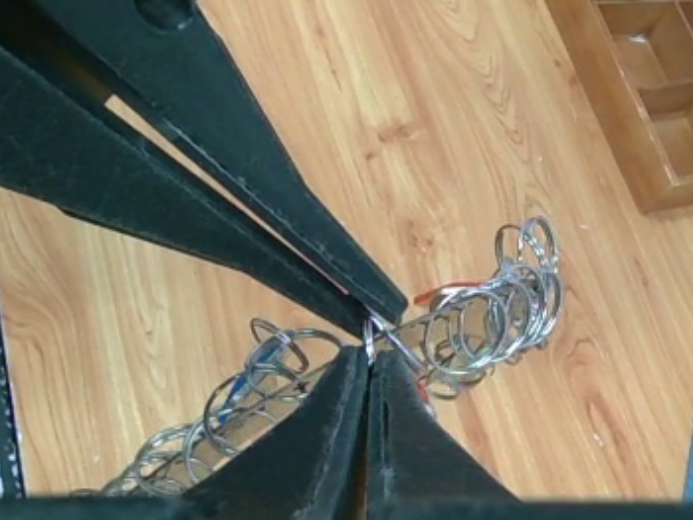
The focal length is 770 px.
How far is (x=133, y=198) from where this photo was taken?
0.400ft

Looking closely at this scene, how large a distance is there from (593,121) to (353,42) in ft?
0.68

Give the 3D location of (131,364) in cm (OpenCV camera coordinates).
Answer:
(-12.7, 6.3, 46.9)

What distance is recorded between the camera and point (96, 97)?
11.7 cm

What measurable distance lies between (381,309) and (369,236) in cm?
38.5

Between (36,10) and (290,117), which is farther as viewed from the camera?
(290,117)

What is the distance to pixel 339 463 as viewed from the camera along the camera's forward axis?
0.294 ft

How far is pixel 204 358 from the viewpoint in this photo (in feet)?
1.58

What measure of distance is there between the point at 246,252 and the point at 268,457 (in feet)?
0.17

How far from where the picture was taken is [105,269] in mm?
490

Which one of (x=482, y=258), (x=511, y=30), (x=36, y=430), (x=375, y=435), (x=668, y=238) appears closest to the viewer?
(x=375, y=435)

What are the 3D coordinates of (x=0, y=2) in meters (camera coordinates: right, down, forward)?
(-0.044, -0.033, 0.102)

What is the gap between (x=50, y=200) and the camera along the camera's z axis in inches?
4.55

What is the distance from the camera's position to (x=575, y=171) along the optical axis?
0.60m

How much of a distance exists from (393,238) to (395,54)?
0.537 ft

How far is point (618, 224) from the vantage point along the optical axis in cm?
59.3

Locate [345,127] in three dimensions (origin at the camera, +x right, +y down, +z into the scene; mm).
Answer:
(0, -98, 573)

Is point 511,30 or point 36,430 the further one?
point 511,30

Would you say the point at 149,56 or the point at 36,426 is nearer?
the point at 149,56

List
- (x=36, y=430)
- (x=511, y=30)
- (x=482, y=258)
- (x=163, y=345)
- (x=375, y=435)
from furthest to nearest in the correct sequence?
1. (x=511, y=30)
2. (x=482, y=258)
3. (x=163, y=345)
4. (x=36, y=430)
5. (x=375, y=435)

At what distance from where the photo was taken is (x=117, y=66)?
0.365 ft

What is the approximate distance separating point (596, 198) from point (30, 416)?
1.404ft
